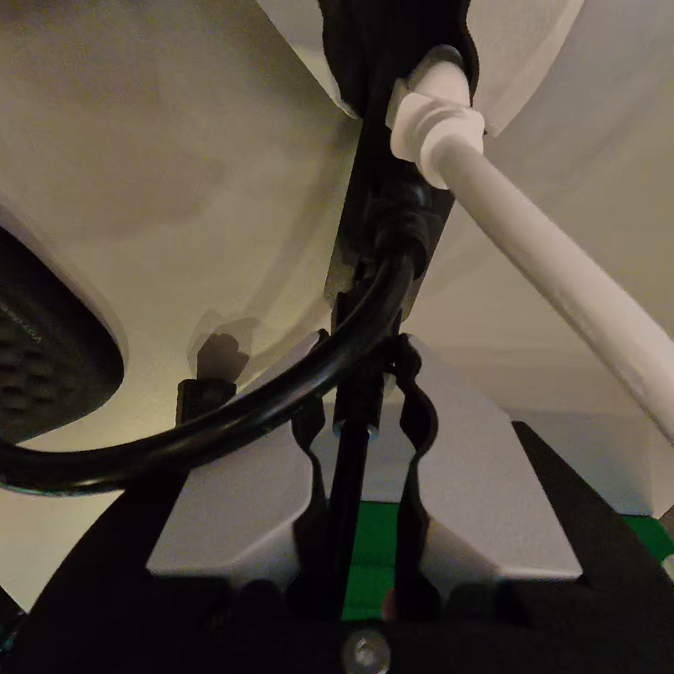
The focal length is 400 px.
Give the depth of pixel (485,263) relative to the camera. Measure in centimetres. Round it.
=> Its depth is about 18 centimetres.
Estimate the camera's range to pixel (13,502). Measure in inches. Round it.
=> Roughly 13 inches from the viewpoint.
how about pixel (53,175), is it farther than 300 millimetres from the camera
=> No.
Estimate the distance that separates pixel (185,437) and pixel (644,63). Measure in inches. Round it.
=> That's roughly 7 inches.
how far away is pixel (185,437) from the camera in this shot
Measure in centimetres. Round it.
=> Around 7 centimetres.
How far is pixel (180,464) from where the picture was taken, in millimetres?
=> Pixel (180,464) sits about 74 millimetres away.
